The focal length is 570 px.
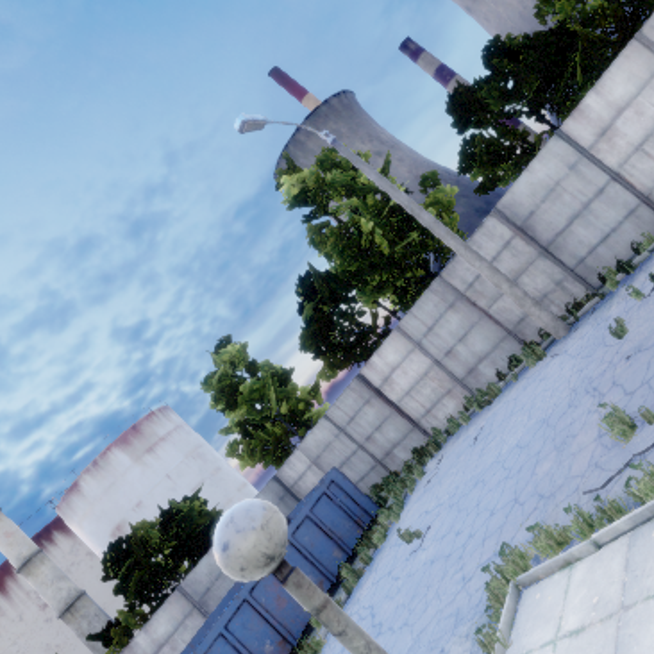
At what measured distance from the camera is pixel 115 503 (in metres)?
56.6

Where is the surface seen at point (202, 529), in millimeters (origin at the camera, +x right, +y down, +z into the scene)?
(-5374, 8889, 29004)

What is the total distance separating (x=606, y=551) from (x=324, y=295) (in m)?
20.6

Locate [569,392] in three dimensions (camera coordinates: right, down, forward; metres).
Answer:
(5.09, 1.30, 11.76)

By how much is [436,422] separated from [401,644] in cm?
1075

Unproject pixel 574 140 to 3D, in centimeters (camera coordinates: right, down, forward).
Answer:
(643, -483, 1356)

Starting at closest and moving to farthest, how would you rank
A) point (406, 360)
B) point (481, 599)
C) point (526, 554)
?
point (526, 554) < point (481, 599) < point (406, 360)

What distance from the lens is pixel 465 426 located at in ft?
61.2

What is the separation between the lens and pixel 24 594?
271ft

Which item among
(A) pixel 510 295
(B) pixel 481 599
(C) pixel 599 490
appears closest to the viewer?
(C) pixel 599 490

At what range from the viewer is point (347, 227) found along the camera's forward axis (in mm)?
20649

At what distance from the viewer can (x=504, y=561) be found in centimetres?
848

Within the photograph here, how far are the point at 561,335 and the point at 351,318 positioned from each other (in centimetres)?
1243

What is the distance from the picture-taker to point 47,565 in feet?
167

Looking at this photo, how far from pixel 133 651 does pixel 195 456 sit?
38199 millimetres

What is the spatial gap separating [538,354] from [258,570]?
14.4 meters

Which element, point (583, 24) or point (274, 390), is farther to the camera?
point (274, 390)

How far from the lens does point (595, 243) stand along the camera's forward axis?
14645 millimetres

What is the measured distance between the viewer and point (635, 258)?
14212 millimetres

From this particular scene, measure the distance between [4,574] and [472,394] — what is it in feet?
268

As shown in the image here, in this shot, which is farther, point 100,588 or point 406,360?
point 100,588

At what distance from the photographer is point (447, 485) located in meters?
15.5

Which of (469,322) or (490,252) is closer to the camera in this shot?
(490,252)
